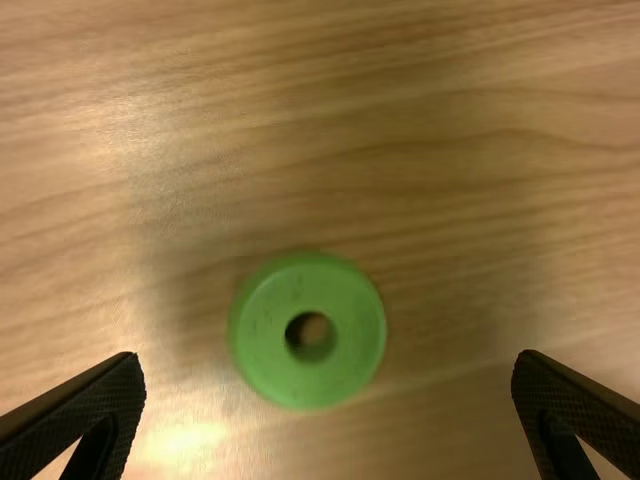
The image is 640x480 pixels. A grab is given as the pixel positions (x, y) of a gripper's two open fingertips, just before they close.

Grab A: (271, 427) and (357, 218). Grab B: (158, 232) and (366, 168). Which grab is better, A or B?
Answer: A

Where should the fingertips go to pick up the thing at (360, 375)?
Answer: [[203, 358], [402, 288]]

